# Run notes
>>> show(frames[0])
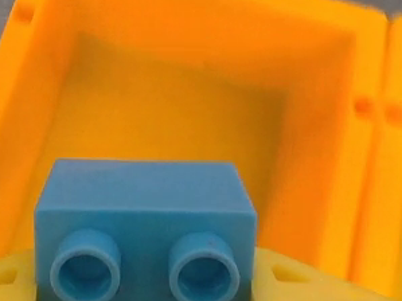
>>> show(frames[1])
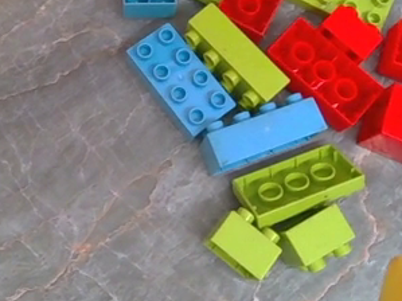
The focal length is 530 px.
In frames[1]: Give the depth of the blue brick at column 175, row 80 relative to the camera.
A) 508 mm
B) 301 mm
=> B) 301 mm
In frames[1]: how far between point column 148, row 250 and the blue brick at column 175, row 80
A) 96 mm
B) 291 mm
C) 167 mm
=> A) 96 mm
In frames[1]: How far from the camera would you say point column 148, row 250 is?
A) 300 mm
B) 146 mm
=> A) 300 mm
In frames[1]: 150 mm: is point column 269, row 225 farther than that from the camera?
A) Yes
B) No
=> A) Yes
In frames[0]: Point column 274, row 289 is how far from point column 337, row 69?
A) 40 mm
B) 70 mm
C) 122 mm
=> C) 122 mm
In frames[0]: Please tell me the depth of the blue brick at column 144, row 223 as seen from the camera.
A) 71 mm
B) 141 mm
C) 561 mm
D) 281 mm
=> A) 71 mm
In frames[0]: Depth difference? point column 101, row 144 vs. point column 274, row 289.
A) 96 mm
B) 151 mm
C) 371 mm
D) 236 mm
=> B) 151 mm
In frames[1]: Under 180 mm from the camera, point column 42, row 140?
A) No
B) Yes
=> A) No
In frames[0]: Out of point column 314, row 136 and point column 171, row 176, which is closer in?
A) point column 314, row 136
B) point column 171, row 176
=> B) point column 171, row 176
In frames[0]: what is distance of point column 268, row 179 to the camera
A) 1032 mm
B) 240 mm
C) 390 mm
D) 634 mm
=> B) 240 mm
